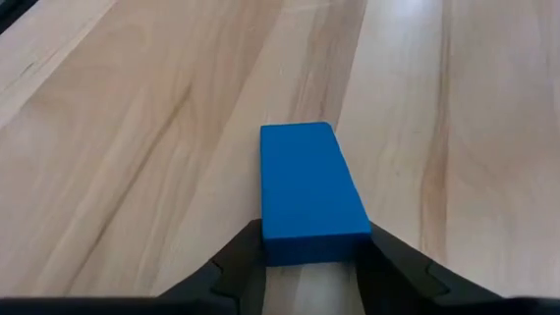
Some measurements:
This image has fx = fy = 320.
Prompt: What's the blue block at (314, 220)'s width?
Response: Looks like 29 mm.

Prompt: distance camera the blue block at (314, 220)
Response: Somewhere near 91 mm.

